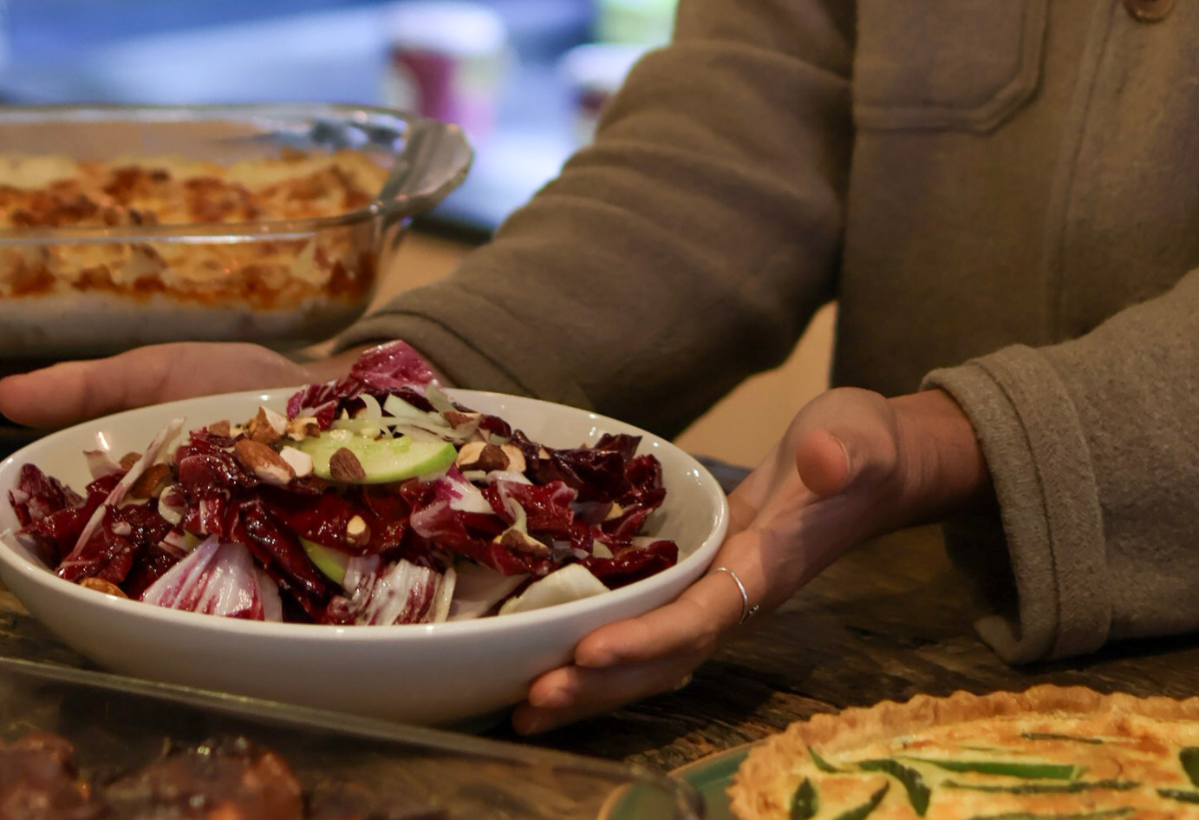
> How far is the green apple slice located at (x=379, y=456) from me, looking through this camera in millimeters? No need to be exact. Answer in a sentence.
It's about 644 millimetres away.
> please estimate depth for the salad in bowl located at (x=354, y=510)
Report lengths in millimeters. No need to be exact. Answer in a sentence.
That's 629 millimetres.
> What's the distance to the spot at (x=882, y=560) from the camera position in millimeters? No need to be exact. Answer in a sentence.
The depth is 782 millimetres.
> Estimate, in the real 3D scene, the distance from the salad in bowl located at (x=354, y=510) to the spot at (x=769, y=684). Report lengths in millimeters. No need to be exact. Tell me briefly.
approx 156 millimetres
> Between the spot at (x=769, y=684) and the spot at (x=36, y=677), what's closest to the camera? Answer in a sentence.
The closer one is the spot at (x=36, y=677).
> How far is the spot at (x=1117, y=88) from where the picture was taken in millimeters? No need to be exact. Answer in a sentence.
I'd say 805 millimetres.
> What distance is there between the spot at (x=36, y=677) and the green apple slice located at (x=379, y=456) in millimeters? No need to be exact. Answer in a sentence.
They're about 153 millimetres apart.
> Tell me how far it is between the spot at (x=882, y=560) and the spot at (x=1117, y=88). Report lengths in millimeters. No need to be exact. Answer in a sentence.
It's about 220 millimetres.
